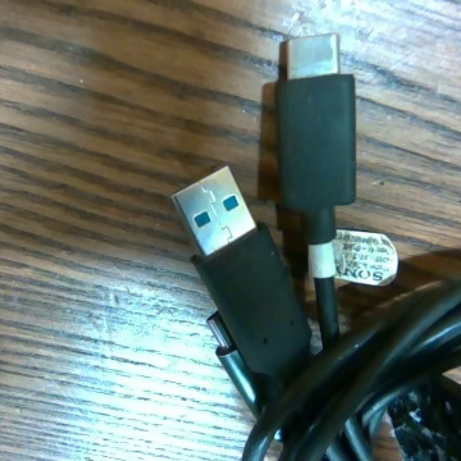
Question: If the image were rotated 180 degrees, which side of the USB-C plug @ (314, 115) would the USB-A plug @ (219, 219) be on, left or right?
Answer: right

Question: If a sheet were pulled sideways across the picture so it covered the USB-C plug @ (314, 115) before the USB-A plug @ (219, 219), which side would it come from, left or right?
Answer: right

